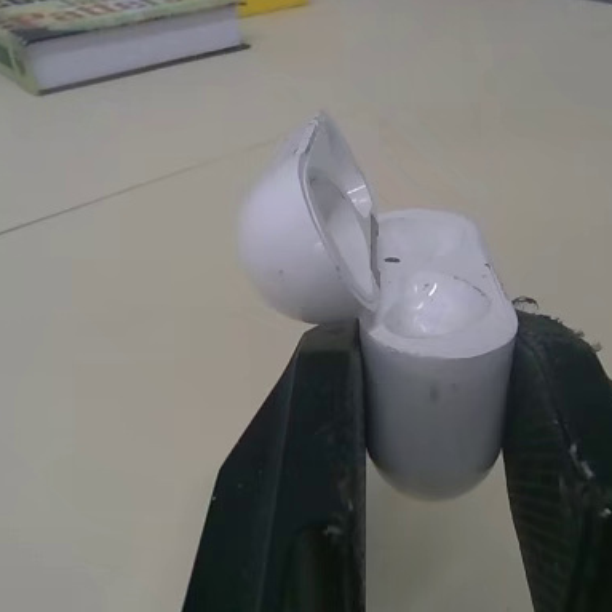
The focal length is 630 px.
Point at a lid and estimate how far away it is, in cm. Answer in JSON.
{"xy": [309, 229], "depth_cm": 7.7}
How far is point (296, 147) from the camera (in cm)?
8.7
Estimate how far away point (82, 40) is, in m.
0.398
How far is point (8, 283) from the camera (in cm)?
23.3
